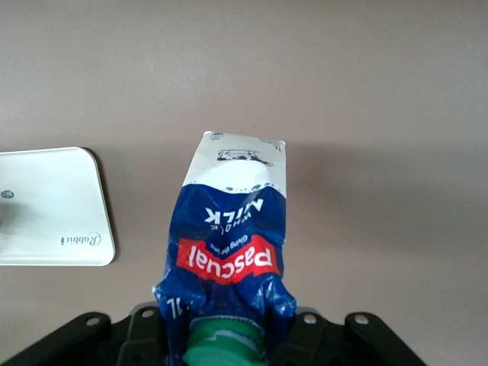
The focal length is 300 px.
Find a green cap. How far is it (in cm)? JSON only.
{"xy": [219, 342], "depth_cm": 10.2}
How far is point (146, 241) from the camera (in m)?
0.524
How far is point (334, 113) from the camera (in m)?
0.419
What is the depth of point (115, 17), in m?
0.430
